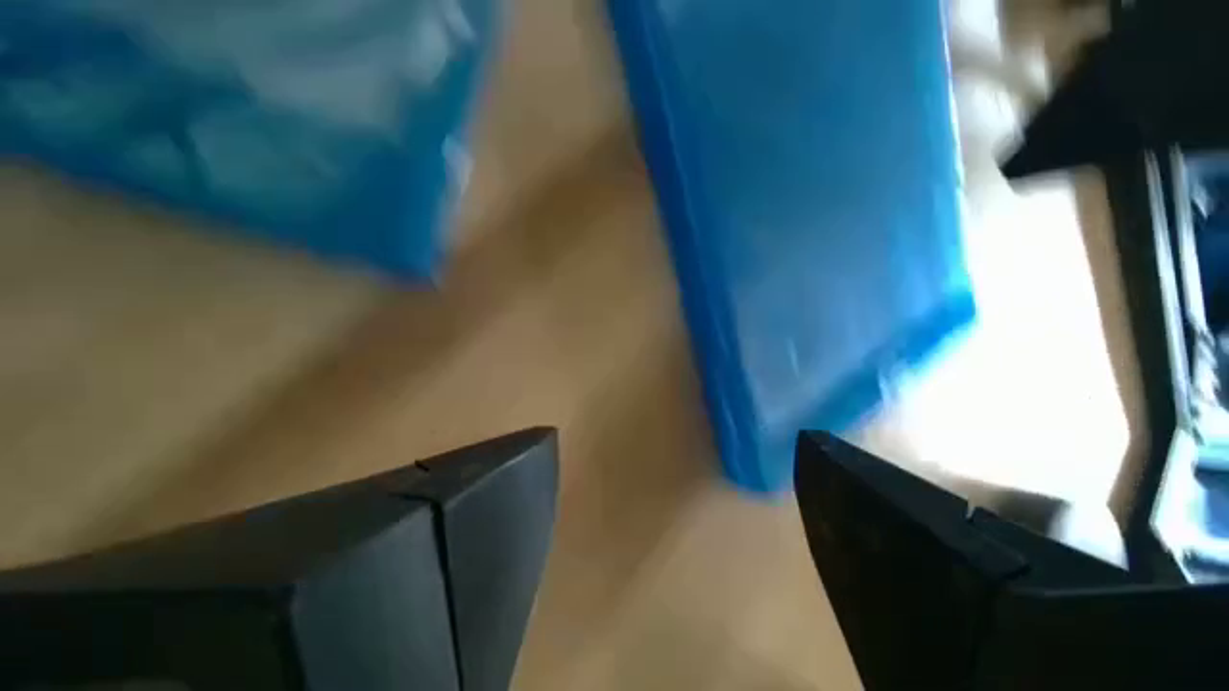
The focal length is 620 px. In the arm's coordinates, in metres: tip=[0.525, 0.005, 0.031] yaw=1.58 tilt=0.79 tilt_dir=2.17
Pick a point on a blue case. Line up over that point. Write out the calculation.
Blue case: at (792, 89)
Where the gripper would land: (575, 439)
Error right in the image ≈ 0.071 m
Error up in the image ≈ 0.095 m
Image right, in the arm's axes = (cos(yaw), sin(yaw)) = (cos(1.58), sin(1.58)) = (-0.009, 1.000)
Image up, in the arm's axes = (-sin(yaw), cos(yaw)) = (-1.000, -0.009)
Move = error right * image right + error up * image up = 0.071 * (-0.009, 1.000) + 0.095 * (-1.000, -0.009) = (-0.096, 0.070) m
Goal = tip + move = (0.525, 0.005) + (-0.096, 0.070) = (0.429, 0.075) m
Length of the move = sqrt((-0.096)^2 + 0.070^2) = 0.119 m
Already lined up (within 0.02 m)? 0.119 >= 0.02, so no
